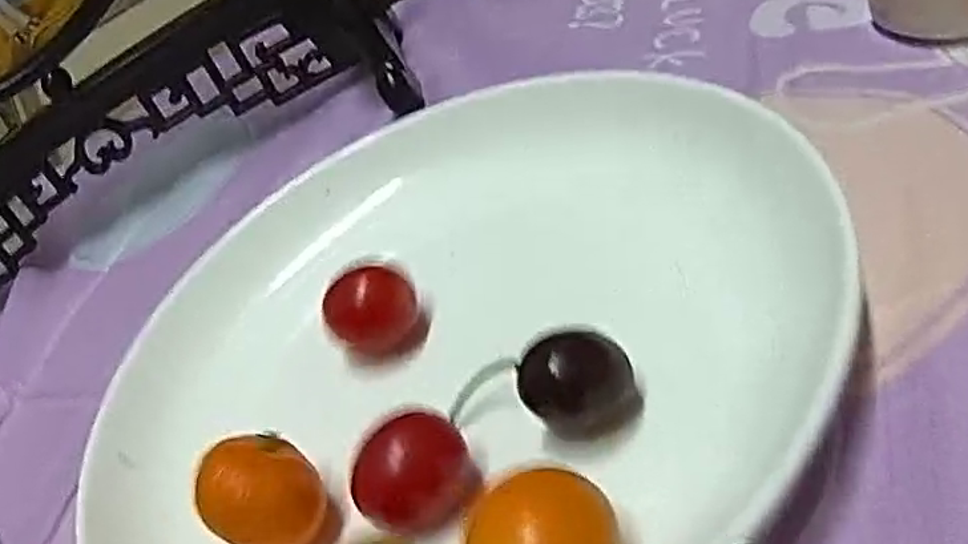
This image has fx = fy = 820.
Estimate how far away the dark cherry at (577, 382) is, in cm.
21.6
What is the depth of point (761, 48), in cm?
34.4
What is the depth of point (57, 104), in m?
0.41
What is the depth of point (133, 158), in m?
0.46
